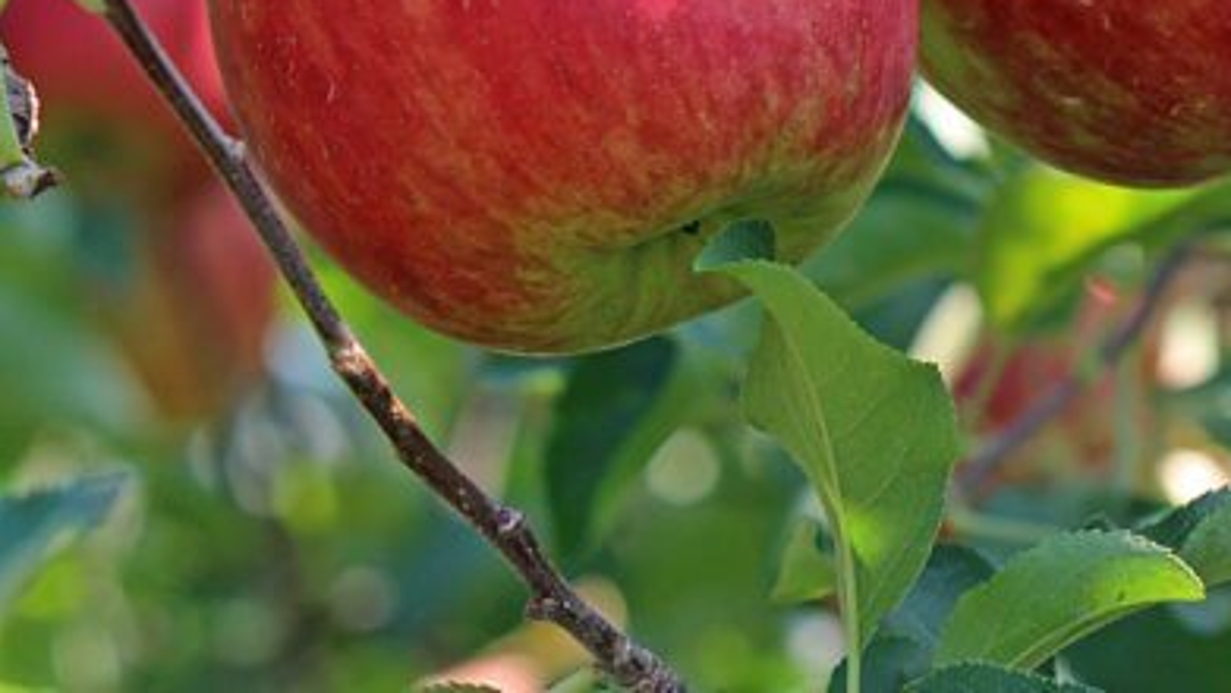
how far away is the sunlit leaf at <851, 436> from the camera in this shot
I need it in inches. 21.0
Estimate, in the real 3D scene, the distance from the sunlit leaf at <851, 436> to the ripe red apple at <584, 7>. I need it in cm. 6.1
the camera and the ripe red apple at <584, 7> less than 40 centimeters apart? nope
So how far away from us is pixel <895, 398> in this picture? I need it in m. 0.530
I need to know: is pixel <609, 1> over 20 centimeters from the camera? yep
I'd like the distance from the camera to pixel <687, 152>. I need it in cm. 52.0
